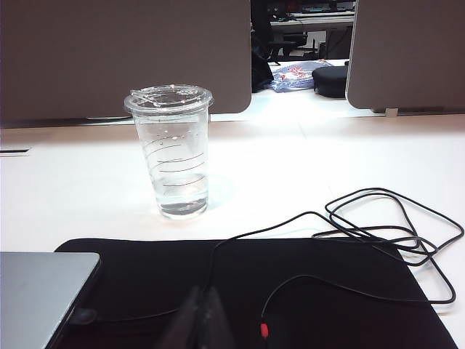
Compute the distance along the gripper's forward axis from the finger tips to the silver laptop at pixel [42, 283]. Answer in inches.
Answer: Around 5.0 in
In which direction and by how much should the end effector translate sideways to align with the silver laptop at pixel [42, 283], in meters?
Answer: Left by 0.160 m
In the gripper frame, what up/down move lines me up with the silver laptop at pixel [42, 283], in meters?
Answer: Down by 0.148 m
